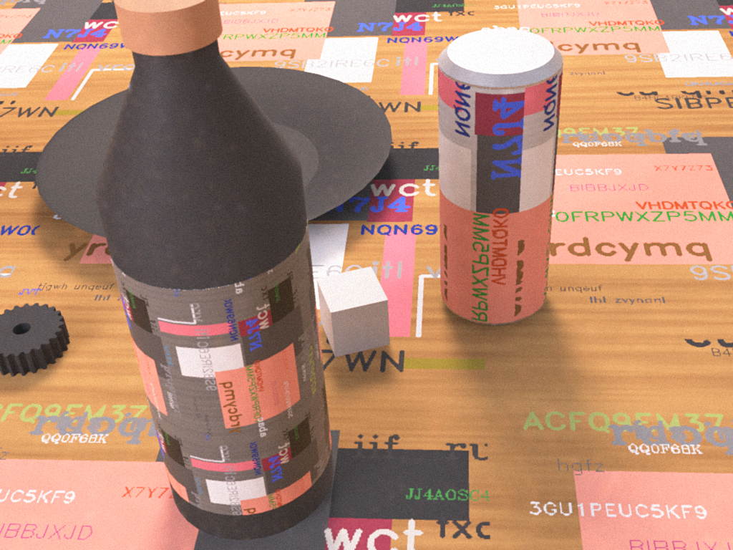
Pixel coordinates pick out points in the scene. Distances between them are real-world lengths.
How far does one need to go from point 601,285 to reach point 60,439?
0.894 ft

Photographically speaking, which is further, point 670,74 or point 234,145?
point 670,74

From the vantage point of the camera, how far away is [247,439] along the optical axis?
355mm

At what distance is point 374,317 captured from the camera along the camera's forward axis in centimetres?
46.3

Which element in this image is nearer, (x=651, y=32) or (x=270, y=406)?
(x=270, y=406)

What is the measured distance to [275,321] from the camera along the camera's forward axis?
0.33 meters

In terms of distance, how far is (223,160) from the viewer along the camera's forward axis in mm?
299

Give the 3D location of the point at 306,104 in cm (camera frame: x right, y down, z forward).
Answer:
(-4.0, -11.3, 65.5)

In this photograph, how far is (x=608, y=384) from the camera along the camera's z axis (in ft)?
1.46

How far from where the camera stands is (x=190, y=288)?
0.31 meters

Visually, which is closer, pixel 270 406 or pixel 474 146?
pixel 270 406

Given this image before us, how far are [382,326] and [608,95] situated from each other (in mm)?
292

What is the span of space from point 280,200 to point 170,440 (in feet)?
0.36

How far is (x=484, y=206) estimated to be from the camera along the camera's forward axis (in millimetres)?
437

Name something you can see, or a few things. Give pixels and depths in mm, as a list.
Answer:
- can (497, 172): 425 mm
- gear (31, 339): 473 mm

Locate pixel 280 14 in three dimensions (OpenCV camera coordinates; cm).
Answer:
(-7.1, -21.3, 81.0)

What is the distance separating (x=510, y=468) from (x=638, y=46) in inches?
16.71

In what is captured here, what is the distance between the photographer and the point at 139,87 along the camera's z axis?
297mm
